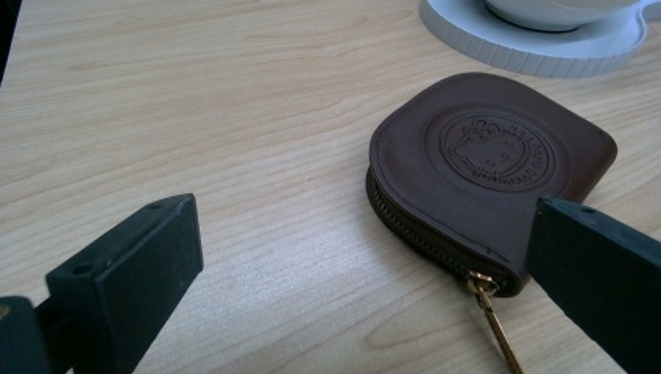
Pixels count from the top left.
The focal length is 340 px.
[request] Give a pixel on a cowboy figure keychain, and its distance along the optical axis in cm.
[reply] not found
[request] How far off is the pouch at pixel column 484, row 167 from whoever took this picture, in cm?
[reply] 14.2cm
